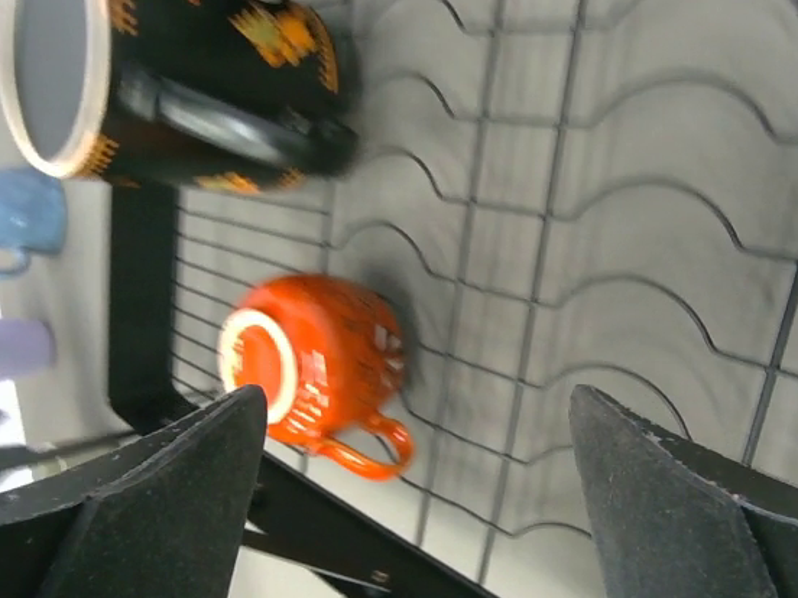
**For the mug near (x=312, y=337) to end up at the dish rack near (x=619, y=184), does it shift right or left?**
right

**So the gripper opens to 0.03 m. Is the mug near (x=312, y=337) narrow enough for it? (Y/N)**
N.

**In the image, should the mug near (x=312, y=337) move up or down to reach the dish rack near (x=619, y=184)?**
up

